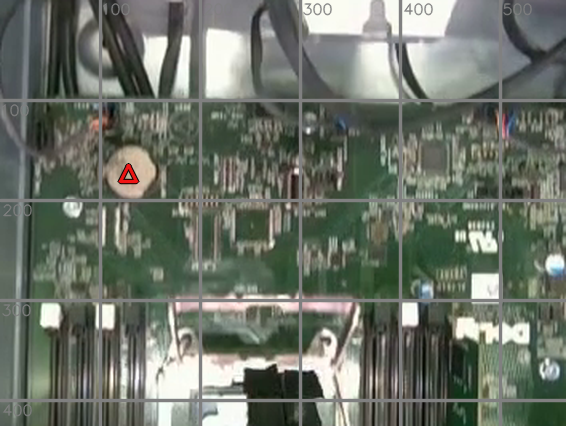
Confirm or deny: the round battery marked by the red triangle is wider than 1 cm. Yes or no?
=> yes
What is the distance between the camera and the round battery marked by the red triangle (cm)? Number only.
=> 25.3
